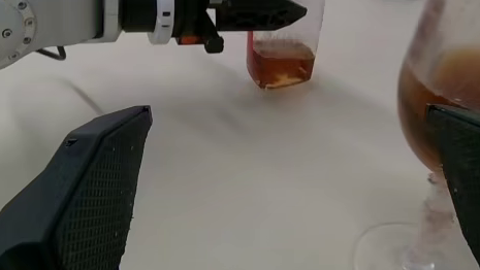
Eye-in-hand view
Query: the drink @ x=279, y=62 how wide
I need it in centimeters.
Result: 6.3 cm
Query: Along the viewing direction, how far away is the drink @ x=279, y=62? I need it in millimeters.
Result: 366 mm
